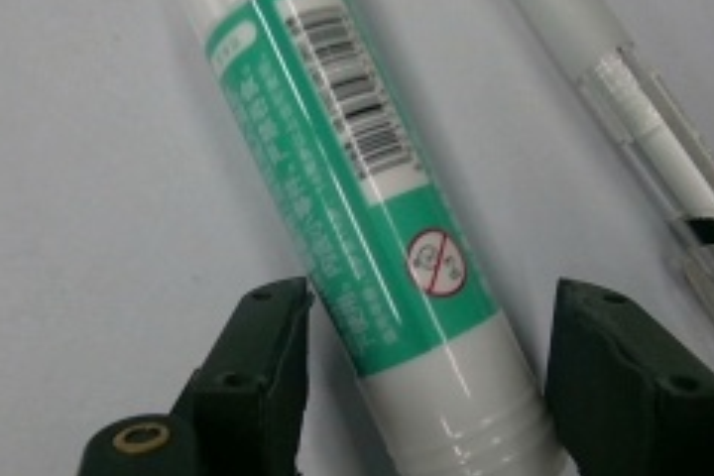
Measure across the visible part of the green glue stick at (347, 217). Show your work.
Actual size ≈ 2.1 cm
Edges: (299, 240), (431, 179)
Apparent size = √((431 − 299)² + (240 − 179)²) = 145 px
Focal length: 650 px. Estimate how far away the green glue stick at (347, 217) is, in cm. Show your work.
Depth = focal length × actual size ÷ apparent size = 650 × 2.1 ÷ 145 = 9.4 cm
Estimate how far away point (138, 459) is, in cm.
6.0
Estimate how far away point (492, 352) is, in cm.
9.0
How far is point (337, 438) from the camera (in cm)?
11.1
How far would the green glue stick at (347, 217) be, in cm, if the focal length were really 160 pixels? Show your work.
Depth = focal length × actual size ÷ apparent size = 160 × 2.1 ÷ 145 = 2.3 cm
